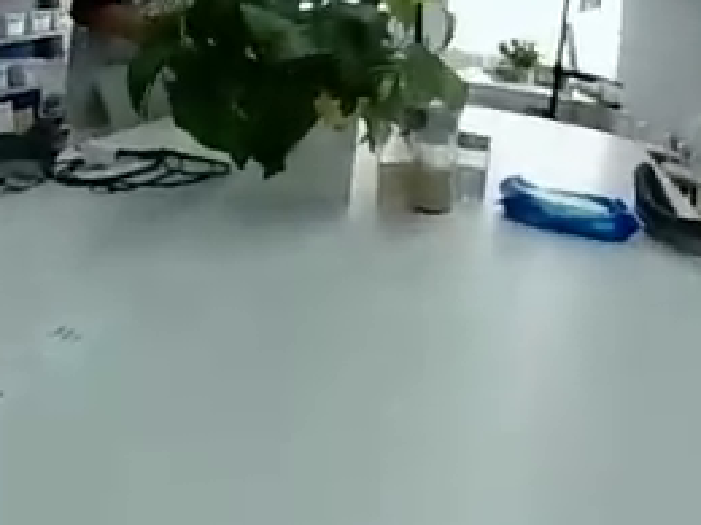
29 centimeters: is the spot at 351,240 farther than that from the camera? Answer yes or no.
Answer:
Yes.
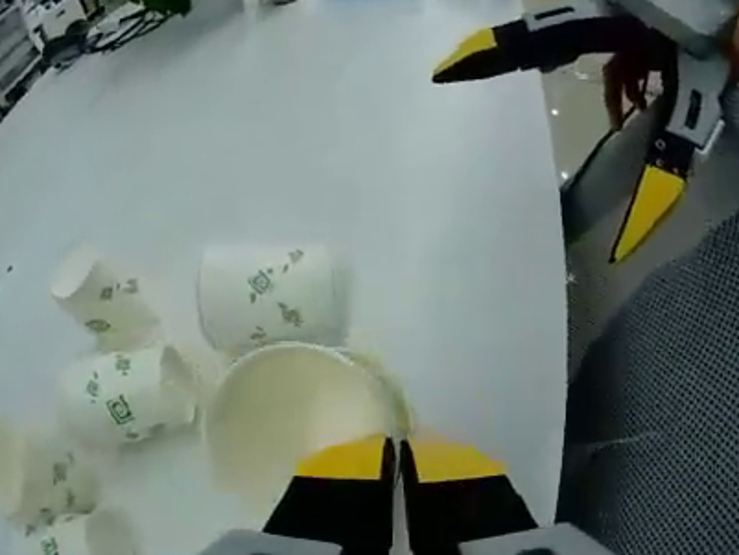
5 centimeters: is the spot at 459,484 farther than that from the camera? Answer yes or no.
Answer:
Yes.
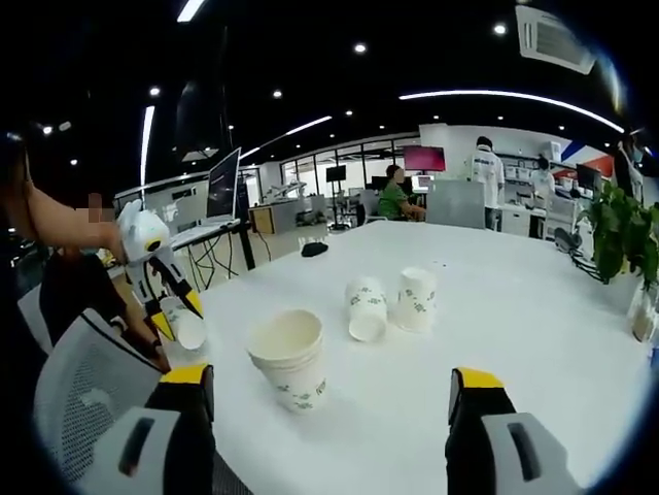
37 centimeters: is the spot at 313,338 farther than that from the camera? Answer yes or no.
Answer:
No.
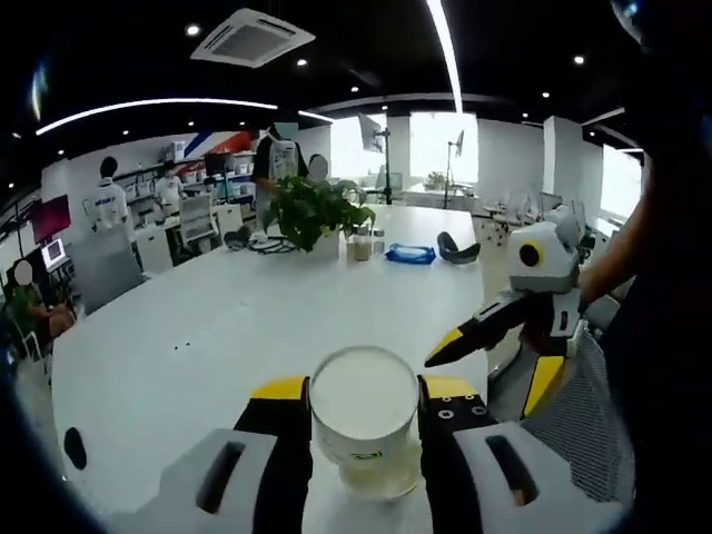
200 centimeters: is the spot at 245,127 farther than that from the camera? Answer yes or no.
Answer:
Yes.
